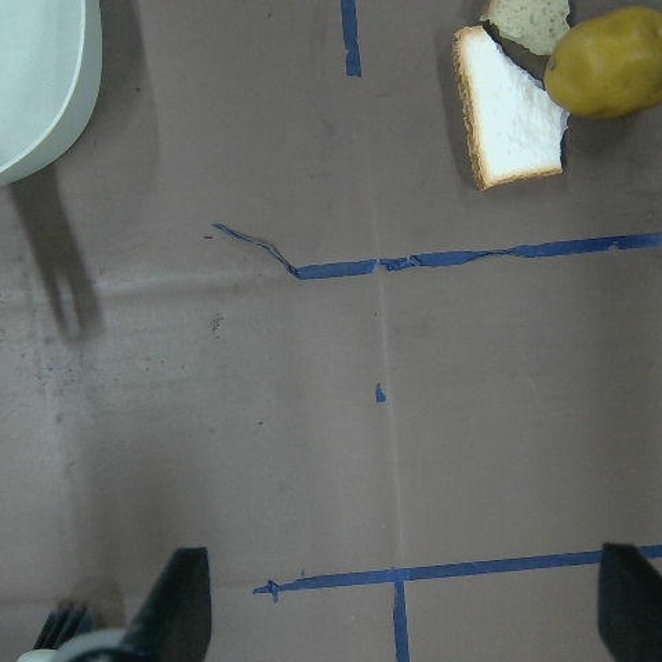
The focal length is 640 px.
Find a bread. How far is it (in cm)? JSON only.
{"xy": [515, 124], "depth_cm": 44.2}
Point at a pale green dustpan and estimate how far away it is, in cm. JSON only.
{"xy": [3, 69], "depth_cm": 45.1}
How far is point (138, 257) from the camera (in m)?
0.468
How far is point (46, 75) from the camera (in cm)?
45.1
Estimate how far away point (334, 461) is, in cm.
48.7
